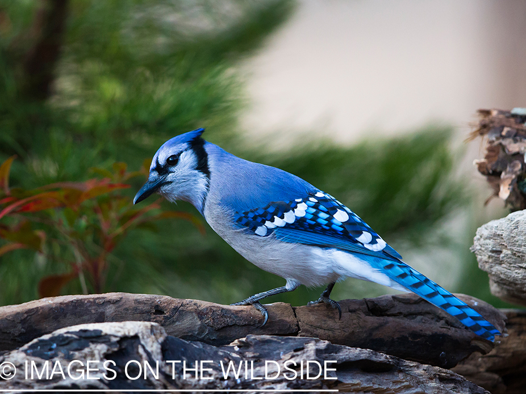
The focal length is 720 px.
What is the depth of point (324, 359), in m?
0.403
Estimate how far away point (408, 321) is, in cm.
48.5
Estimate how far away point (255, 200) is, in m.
0.490
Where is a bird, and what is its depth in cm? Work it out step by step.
Pixel: (287, 227)
Edge pixels: (154, 156), (499, 332)
Apparent size = sqrt((499 - 154)^2 + (332 - 156)^2) = 387 px
True size: about 26.0 cm
Depth = focal length * true size / apparent size = 720 * 26.0 / 387 = 48.4 cm
